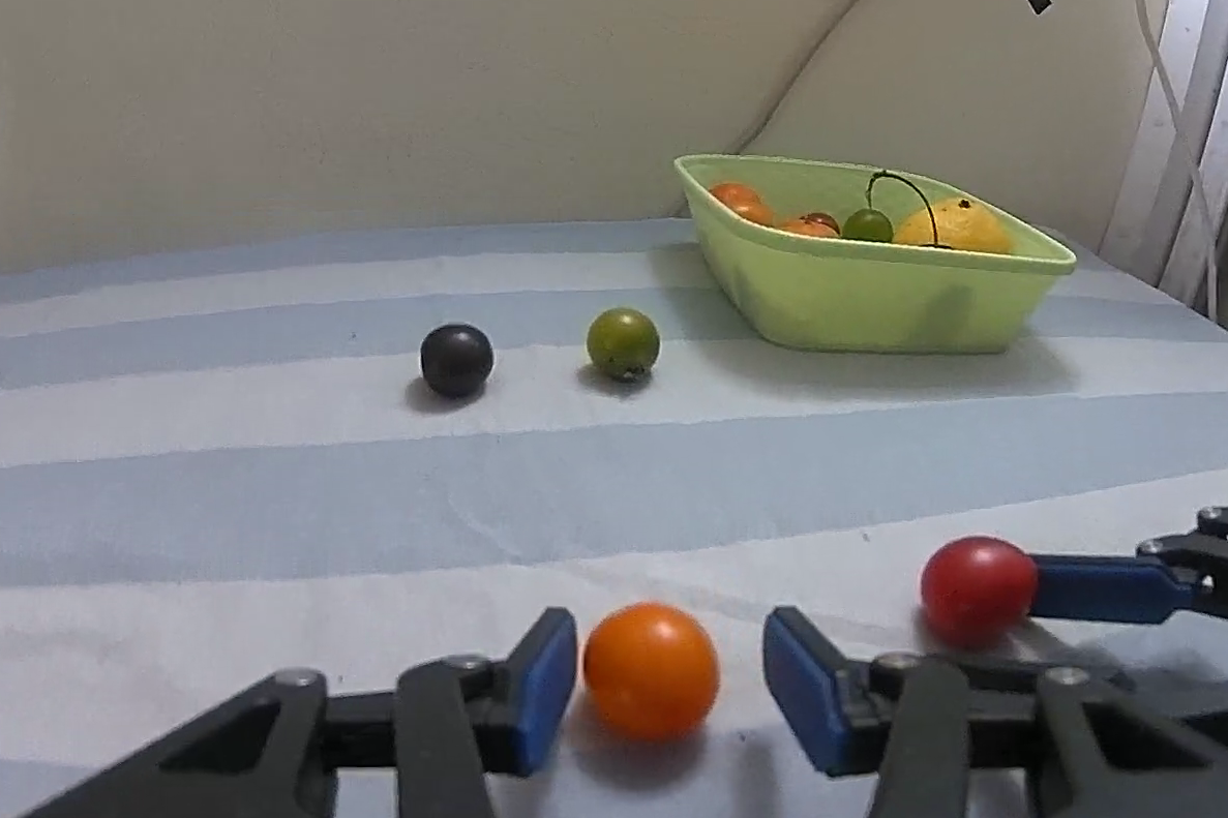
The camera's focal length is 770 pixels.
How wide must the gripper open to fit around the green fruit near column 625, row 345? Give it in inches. 1.0 inches.
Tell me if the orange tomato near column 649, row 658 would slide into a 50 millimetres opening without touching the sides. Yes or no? Yes.
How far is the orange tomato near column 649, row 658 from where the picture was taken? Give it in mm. 140 millimetres.
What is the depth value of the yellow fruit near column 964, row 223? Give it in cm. 32.6 centimetres.
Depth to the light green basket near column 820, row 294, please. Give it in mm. 295 millimetres.
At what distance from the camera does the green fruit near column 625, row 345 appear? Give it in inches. 10.6 inches.
